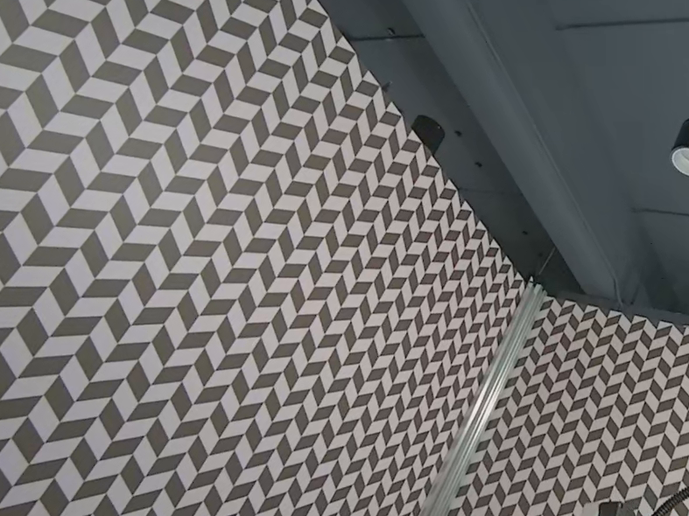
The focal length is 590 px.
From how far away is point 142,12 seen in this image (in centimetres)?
65.0

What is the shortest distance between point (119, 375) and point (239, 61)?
1.051 feet

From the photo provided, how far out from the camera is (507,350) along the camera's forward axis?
1016 millimetres

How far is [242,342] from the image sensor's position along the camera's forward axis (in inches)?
29.33

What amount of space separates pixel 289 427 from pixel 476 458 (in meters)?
0.34

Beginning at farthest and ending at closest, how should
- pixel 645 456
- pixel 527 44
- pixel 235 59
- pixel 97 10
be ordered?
pixel 527 44 → pixel 645 456 → pixel 235 59 → pixel 97 10

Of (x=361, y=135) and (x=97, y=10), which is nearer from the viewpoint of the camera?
(x=97, y=10)

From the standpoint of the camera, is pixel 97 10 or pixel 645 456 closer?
pixel 97 10

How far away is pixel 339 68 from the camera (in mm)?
772

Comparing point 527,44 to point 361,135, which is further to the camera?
point 527,44

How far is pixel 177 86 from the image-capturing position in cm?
67.3

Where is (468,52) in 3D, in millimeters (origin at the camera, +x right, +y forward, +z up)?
(486, 2276, 737)

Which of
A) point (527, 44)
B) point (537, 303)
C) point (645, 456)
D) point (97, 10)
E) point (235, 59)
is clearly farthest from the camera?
point (527, 44)

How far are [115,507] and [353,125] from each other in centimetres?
46.8

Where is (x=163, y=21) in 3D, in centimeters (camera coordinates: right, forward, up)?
(-15.3, 65.9, 20.6)

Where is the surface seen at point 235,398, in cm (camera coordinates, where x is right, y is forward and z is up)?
(-11.2, 74.8, -15.4)

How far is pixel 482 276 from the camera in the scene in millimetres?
983

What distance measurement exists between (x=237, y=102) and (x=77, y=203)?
17.5 cm

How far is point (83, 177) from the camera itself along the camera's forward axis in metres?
0.64

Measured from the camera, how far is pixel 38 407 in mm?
641

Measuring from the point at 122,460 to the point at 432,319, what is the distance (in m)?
0.43

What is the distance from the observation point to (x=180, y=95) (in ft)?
2.21

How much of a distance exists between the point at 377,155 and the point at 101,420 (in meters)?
0.41
